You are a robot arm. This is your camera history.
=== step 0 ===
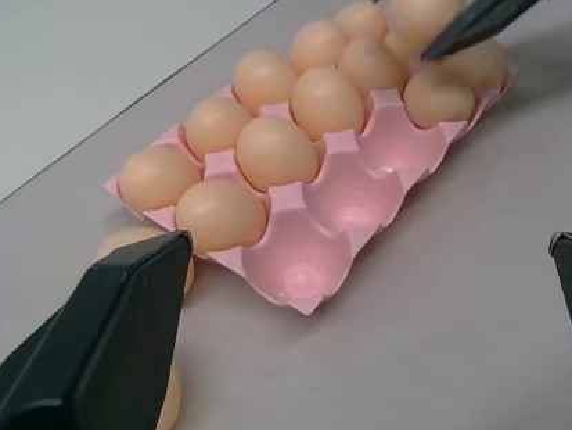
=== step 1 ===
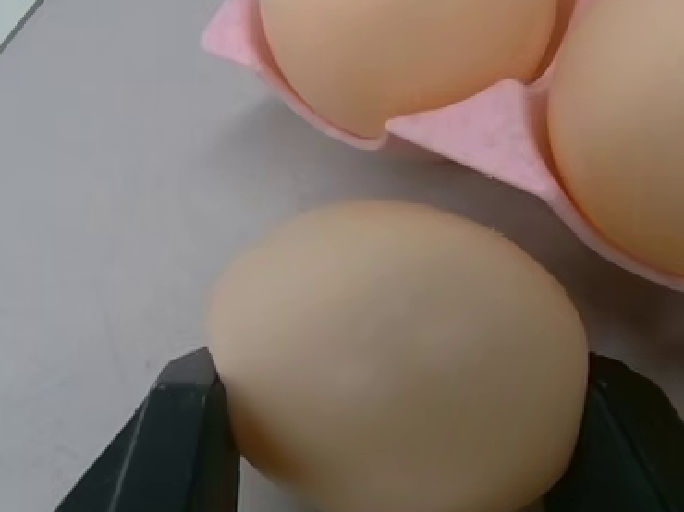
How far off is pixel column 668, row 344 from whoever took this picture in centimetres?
~9.1 cm.
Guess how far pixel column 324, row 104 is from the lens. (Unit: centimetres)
~9.2 cm.
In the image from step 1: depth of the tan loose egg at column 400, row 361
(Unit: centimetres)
~7.4 cm.
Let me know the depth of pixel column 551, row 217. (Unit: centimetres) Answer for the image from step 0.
~28.1 cm.
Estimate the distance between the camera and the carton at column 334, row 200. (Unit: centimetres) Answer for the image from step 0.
~28.4 cm.
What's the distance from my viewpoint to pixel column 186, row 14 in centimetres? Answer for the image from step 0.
~46.0 cm.
